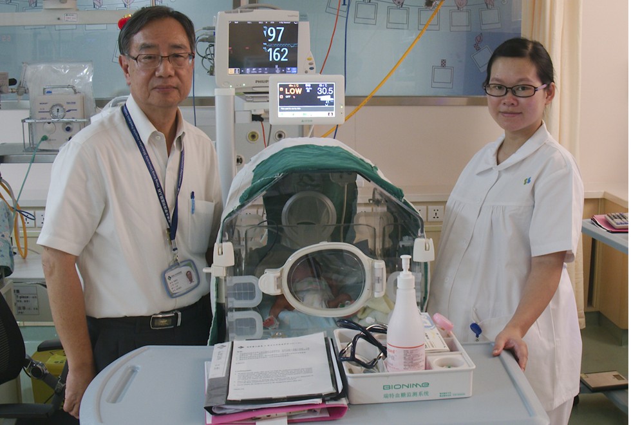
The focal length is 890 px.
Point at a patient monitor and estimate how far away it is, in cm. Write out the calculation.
Position in the image: (260, 47)
Edge pixels: (215, 56), (309, 38)
Apparent size = √((309 − 215)² + (56 − 38)²) = 96 px
Physical size ≈ 30.3 cm
Distance = focal length × physical size / apparent size = 890 × 30.3 / 96 = 280.9 cm
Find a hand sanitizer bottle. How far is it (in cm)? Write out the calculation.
Position in the image: (406, 327)
Edge pixels: (405, 369), (406, 255)
Apparent size = √((406 − 405)² + (369 − 255)²) = 114 px
Physical size ≈ 22.5 cm
Distance = focal length × physical size / apparent size = 890 × 22.5 / 114 = 175.7 cm
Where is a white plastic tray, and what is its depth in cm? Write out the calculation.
Position in the image: (407, 383)
Edge pixels: (346, 375), (472, 377)
Apparent size = √((472 − 346)² + (377 − 375)²) = 126 px
Physical size ≈ 25.0 cm
Distance = focal length × physical size / apparent size = 890 × 25.0 / 126 = 176.6 cm
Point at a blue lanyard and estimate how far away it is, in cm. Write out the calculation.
Position in the image: (158, 185)
Edge pixels: (125, 105), (178, 261)
Apparent size = √((178 − 125)² + (261 − 105)²) = 165 px
Physical size ≈ 42.7 cm
Distance = focal length × physical size / apparent size = 890 × 42.7 / 165 = 230.3 cm
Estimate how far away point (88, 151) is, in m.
2.203
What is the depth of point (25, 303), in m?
3.235
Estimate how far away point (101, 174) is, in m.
2.217
